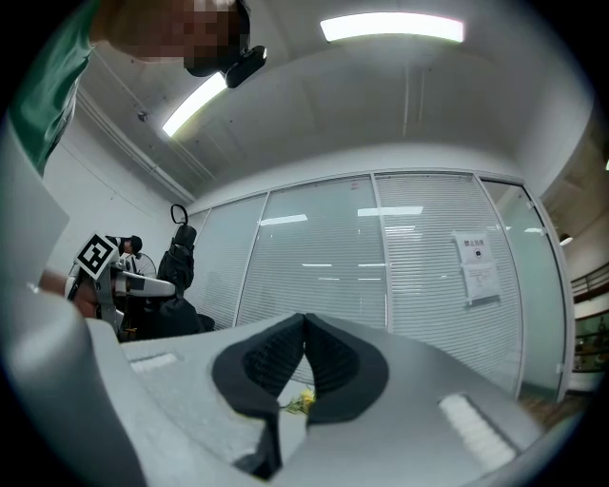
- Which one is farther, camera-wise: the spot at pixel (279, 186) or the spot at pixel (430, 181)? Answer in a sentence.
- The spot at pixel (279, 186) is further.
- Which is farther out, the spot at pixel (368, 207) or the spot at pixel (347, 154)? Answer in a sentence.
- It's the spot at pixel (347, 154).
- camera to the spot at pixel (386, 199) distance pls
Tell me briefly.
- Roughly 1.06 m.
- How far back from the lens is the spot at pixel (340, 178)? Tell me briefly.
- Depth: 1.32 m.
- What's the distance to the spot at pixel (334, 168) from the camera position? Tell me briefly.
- About 1.42 m from the camera.
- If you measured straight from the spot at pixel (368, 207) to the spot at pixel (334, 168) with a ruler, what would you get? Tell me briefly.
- Roughly 0.65 m.
